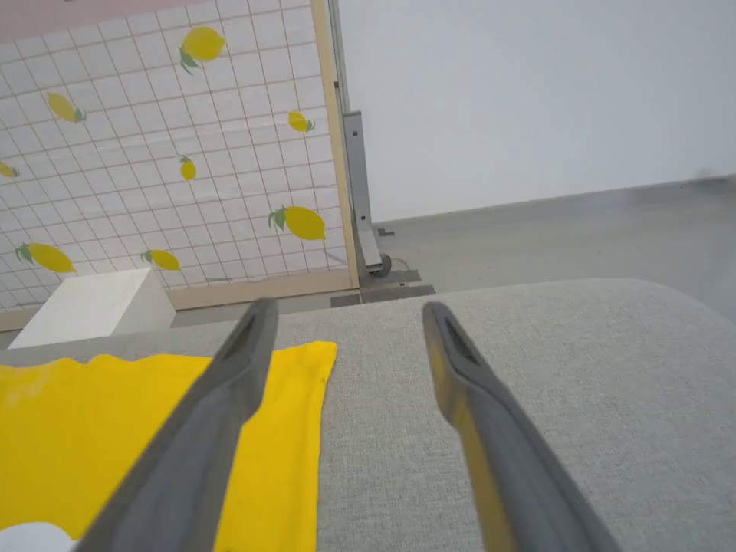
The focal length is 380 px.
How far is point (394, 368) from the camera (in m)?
0.291
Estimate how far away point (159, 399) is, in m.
0.295
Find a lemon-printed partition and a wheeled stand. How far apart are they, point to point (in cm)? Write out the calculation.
Lemon-printed partition: pixel (97, 153), depth ≈ 72.1 cm
Wheeled stand: pixel (360, 192), depth ≈ 97.3 cm
Gap in the image plane ≈ 52.7 cm
Depth gap = 97.3 − 72.1 = 25.2 cm
Distance = √(gap in the image plane² + depth gap²) = √(52.7² + 25.2²) = 58.4 cm
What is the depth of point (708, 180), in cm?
109.0
